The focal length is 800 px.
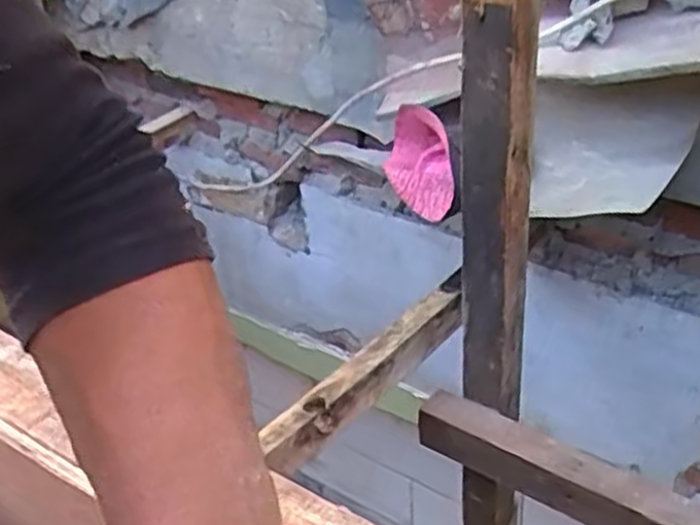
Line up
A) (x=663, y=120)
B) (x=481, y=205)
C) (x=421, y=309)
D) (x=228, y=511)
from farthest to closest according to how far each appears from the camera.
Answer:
(x=421, y=309) > (x=663, y=120) > (x=481, y=205) > (x=228, y=511)

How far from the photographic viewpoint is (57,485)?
0.450 meters

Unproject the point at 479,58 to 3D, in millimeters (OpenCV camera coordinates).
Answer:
(131, -207, 803)

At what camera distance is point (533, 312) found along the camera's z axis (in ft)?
4.433

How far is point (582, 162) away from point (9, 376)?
0.776 meters

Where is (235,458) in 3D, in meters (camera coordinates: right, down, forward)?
(-0.040, 0.069, 0.284)

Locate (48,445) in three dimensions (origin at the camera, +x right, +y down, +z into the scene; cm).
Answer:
(-17.2, 10.5, 46.7)

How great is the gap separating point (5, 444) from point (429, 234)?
1051 mm

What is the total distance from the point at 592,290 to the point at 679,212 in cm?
18.7

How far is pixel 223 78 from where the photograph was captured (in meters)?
1.600

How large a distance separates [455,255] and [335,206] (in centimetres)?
28.1

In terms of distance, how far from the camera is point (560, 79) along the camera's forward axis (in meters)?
1.016

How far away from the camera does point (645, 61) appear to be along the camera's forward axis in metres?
0.927

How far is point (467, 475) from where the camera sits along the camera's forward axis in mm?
1114

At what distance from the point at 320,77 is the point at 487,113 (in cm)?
65.8

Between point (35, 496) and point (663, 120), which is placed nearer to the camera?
point (35, 496)

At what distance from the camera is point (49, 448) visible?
465 millimetres

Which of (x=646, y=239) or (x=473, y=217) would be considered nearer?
(x=473, y=217)

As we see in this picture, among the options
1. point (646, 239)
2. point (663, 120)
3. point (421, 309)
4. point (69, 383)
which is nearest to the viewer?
point (69, 383)

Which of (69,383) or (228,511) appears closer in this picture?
(228,511)

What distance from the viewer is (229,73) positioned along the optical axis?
1.584m

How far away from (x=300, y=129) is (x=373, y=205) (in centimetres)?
21.4

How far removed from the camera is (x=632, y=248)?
123.1 cm
